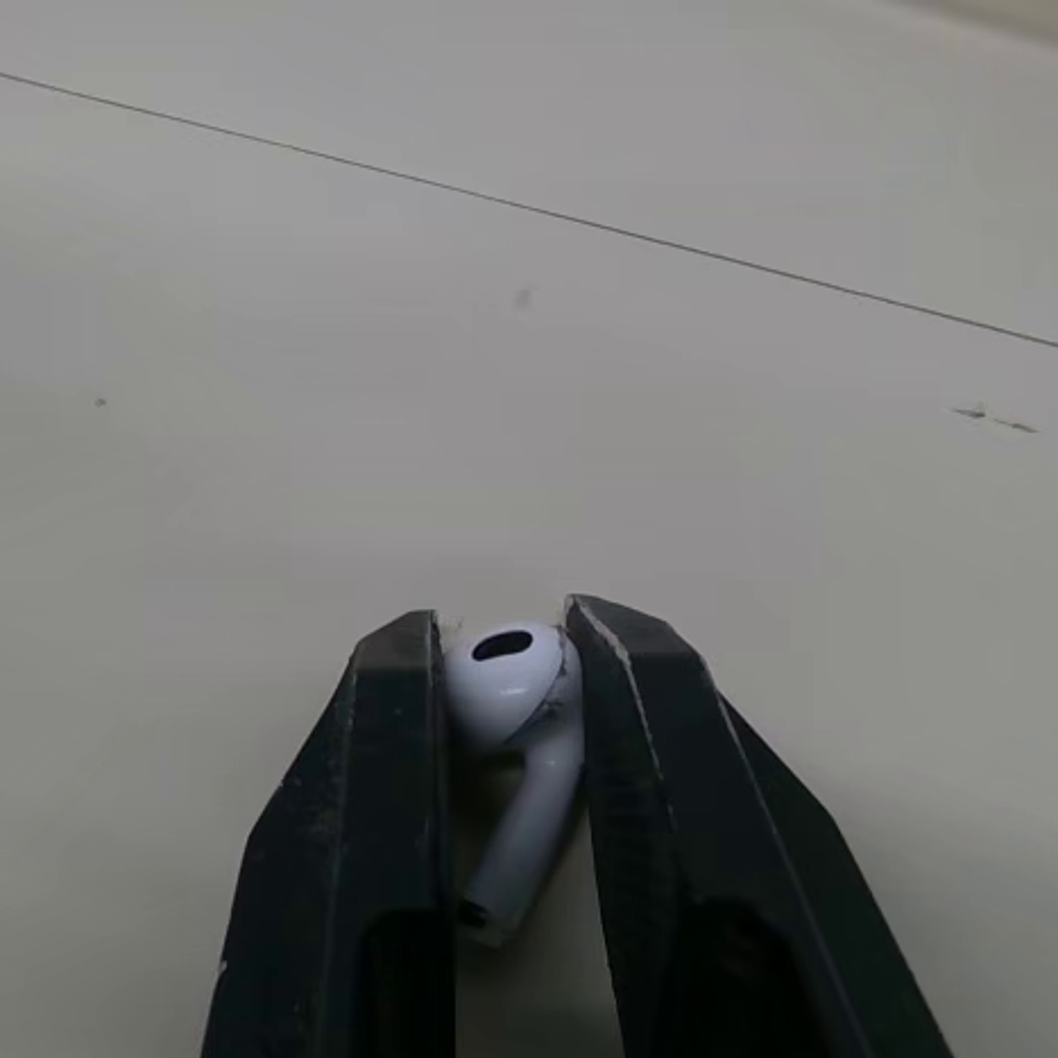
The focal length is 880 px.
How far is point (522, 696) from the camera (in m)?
0.086
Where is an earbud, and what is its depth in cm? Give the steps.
Location: (515, 703)
Opposite edges: (509, 626), (527, 906)
Apparent size = sqrt((527 - 509)^2 + (906 - 626)^2) = 281 px
Actual size: about 2.8 cm
Depth = focal length * actual size / apparent size = 880 * 2.8 / 281 = 8.8 cm
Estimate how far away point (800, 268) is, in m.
0.152
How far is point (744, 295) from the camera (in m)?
0.146
